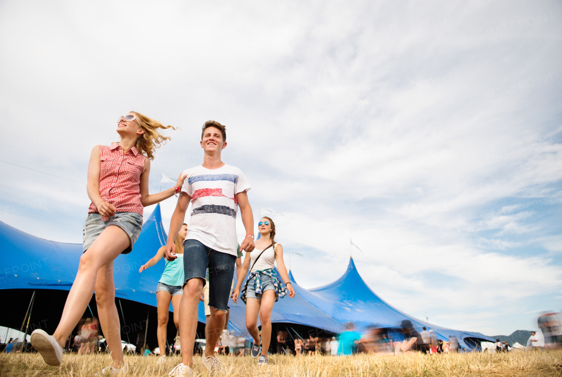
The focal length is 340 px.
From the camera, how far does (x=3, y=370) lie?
154cm

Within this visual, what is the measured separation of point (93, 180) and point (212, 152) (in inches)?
31.5

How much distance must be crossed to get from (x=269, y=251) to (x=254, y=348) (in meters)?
1.07

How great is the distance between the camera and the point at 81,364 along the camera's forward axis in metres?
2.31

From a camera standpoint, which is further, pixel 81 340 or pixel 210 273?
pixel 81 340

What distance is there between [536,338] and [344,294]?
863cm

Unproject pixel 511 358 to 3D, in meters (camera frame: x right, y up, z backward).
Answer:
(1.75, -1.29, -2.61)

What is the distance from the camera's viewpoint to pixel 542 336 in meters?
3.87

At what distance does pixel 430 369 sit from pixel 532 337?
5755 mm

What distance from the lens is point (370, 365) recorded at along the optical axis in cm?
247

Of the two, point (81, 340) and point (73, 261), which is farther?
point (73, 261)

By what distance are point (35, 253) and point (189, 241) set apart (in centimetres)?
644

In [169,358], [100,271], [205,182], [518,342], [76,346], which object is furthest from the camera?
[76,346]

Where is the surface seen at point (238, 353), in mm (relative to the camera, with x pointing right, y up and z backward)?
(-1096, -4264, -8898)

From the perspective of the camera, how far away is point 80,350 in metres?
5.34

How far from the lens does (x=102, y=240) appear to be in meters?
1.83

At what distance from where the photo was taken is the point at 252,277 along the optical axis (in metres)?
3.89

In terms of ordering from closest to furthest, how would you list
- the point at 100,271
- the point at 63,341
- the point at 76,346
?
the point at 63,341, the point at 100,271, the point at 76,346

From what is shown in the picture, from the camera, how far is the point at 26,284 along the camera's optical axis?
6.01m

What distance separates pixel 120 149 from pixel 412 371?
2.31m

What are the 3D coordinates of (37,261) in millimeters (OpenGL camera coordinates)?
(-4696, -1402, -6637)

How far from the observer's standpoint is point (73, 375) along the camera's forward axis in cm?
172

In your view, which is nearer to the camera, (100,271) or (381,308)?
(100,271)
